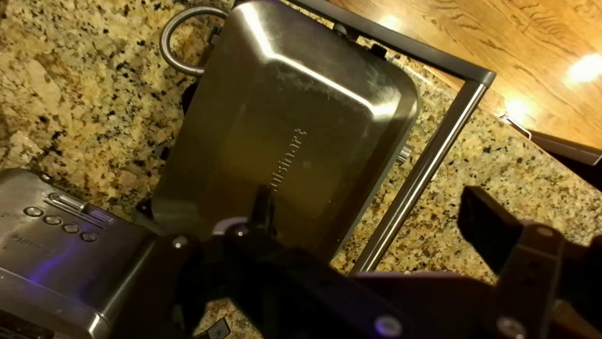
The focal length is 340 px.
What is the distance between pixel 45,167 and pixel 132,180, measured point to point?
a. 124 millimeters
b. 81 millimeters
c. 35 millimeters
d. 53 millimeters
a. 124 millimeters
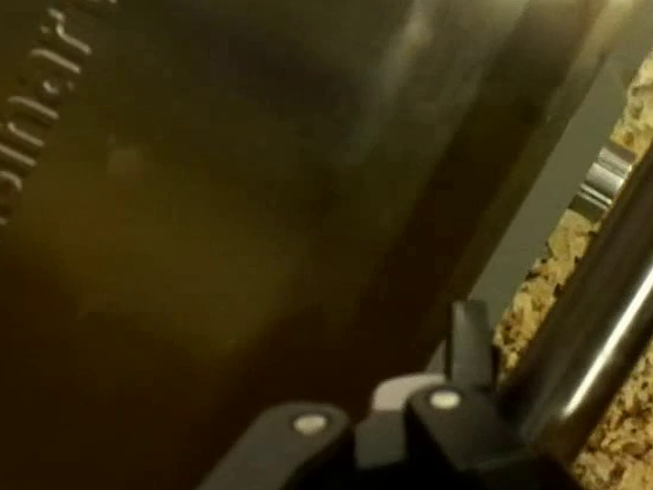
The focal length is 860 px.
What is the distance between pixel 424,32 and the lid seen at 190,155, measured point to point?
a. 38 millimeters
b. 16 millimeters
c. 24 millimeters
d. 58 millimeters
d. 58 millimeters
